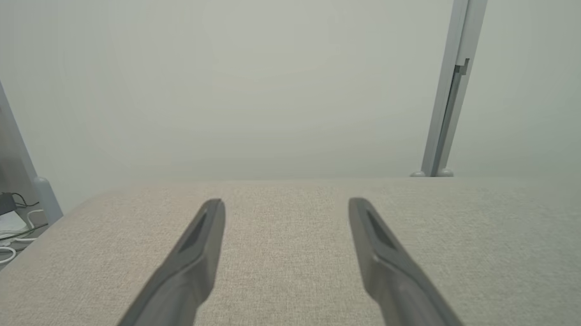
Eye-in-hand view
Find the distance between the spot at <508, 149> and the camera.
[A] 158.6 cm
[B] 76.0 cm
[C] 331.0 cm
B
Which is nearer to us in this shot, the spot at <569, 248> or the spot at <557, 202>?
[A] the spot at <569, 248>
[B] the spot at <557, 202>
A
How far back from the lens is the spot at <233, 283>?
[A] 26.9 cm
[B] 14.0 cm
A
